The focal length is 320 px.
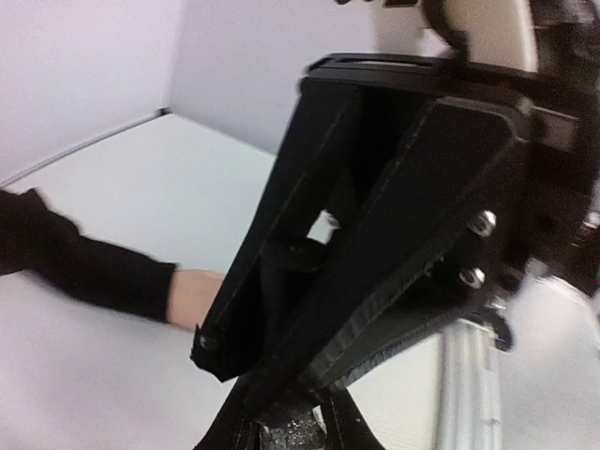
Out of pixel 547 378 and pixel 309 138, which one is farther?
pixel 547 378

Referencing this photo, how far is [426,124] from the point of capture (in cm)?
5.6

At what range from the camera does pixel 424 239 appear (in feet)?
0.167

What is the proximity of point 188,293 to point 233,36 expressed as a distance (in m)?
0.592

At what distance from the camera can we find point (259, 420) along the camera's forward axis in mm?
69

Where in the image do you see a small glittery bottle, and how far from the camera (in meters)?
(295,436), 0.069 meters

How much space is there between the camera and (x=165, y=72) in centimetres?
70.4

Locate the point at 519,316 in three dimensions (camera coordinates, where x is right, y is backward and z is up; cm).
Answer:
(43.0, -47.7, -18.4)

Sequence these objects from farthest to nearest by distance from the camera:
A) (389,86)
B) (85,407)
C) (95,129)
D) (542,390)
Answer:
(95,129), (542,390), (85,407), (389,86)

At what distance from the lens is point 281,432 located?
0.228 feet

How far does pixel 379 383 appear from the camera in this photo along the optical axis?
0.325 metres

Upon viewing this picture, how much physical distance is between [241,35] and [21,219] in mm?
584

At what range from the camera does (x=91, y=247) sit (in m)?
0.303

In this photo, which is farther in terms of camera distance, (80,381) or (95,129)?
(95,129)

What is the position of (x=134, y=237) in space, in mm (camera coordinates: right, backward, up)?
(-212, -395, -25)

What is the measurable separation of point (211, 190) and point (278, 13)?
0.408 metres

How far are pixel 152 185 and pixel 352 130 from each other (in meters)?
0.483

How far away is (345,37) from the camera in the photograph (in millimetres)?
567
